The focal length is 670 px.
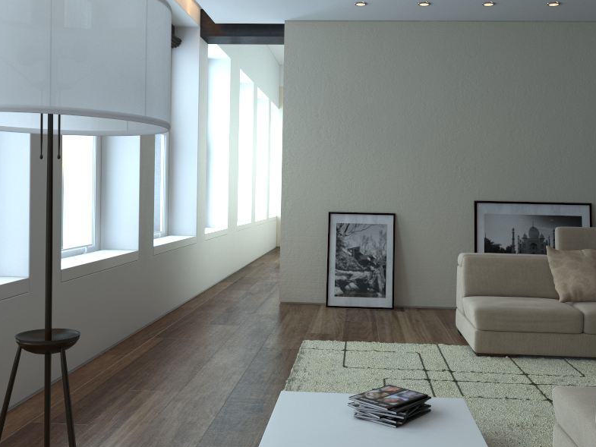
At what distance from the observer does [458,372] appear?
442 cm

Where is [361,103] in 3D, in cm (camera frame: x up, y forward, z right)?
(126, 704, 66)

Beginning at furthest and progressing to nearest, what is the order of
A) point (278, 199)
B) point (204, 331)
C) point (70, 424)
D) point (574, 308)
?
point (278, 199)
point (204, 331)
point (574, 308)
point (70, 424)

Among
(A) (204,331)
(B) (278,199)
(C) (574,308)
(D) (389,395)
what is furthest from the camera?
(B) (278,199)

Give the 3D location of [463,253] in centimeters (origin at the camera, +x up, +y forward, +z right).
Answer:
(-26, 565, 140)

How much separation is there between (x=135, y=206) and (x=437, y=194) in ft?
10.3

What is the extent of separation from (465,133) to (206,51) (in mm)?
3106

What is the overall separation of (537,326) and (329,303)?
8.48ft

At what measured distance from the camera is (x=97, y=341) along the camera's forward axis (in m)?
4.77

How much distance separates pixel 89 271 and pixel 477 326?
275 centimetres

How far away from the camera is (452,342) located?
5403 millimetres

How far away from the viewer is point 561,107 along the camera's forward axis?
684cm

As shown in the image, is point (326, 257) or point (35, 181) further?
point (326, 257)

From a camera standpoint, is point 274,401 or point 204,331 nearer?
point 274,401

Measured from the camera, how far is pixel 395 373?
14.2ft

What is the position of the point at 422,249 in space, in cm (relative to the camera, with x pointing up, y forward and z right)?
(-27, 704, 131)

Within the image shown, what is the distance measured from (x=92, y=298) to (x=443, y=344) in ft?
8.63

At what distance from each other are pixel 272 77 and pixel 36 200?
33.3 ft

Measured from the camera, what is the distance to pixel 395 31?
22.9 ft

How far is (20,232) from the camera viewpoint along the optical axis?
376cm

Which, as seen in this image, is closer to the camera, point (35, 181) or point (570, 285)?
point (35, 181)

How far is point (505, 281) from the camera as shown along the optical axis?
5340 millimetres

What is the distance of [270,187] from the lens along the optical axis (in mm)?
14685
